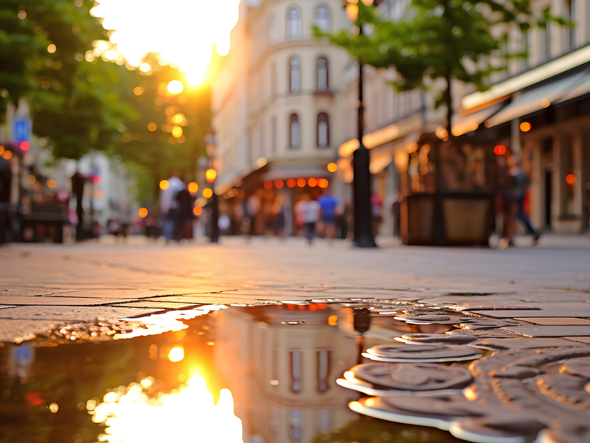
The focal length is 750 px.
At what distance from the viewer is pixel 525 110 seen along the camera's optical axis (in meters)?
23.1

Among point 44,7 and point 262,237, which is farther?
point 262,237

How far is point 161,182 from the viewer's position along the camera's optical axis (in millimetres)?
31043

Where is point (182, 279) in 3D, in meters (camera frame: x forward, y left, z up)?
(5.42, 0.82, -0.42)

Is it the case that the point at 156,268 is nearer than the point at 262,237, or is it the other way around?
the point at 156,268

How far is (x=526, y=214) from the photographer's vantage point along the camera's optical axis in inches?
598

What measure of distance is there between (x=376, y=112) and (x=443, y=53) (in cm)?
2572

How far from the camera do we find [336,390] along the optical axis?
1583 mm

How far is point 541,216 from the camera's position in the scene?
2588 cm

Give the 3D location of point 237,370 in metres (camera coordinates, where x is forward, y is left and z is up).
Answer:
(1.78, 0.14, -0.36)

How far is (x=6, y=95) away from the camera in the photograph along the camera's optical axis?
1244 centimetres

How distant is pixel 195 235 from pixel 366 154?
112 feet

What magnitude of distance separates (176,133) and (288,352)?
25.2 m

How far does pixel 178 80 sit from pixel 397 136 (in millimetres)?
15165

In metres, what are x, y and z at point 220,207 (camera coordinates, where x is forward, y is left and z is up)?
(71.31, 7.12, 1.34)

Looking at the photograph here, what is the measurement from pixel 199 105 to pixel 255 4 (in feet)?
102

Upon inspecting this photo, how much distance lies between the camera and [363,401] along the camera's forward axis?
1473 millimetres

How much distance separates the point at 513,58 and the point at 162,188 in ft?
39.5

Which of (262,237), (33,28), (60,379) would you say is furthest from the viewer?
(262,237)

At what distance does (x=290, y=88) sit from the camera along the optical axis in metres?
45.4

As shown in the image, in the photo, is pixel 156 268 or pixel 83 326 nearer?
pixel 83 326

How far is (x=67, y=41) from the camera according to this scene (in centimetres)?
1463

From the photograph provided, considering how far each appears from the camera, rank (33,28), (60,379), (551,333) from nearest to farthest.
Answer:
(60,379) → (551,333) → (33,28)
